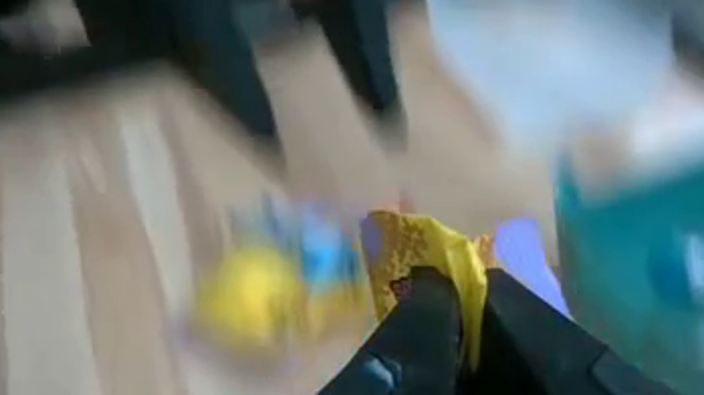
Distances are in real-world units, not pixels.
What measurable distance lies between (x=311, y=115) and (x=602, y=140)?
8.80 inches

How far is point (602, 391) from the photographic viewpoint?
0.063 metres

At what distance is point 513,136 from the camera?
484 millimetres

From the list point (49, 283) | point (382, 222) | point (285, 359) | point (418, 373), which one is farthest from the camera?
point (49, 283)

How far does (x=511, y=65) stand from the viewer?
554 millimetres

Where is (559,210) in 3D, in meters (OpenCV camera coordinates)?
(0.103, 0.006, 0.316)

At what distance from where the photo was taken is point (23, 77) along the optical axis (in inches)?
21.91

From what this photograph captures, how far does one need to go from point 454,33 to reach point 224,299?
1.135 feet

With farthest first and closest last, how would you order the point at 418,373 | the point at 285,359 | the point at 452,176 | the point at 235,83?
1. the point at 452,176
2. the point at 285,359
3. the point at 235,83
4. the point at 418,373

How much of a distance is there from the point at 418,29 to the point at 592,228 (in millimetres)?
310

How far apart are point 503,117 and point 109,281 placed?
29.9cm

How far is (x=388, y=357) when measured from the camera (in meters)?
0.073

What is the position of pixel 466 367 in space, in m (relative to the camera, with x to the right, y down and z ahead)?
(0.017, 0.024, 0.093)

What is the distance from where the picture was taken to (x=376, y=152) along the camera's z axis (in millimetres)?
485

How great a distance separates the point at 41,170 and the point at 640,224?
0.417 m

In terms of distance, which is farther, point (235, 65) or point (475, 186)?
point (475, 186)

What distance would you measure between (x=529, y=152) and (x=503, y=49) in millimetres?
141

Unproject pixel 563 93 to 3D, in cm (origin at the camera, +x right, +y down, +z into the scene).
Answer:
(17.1, -8.4, 51.7)

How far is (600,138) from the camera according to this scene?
0.475m

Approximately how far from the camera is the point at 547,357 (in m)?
0.071

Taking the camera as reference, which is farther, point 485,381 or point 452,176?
point 452,176

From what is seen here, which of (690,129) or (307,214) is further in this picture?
(690,129)

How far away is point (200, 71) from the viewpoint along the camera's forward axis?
15.9 centimetres
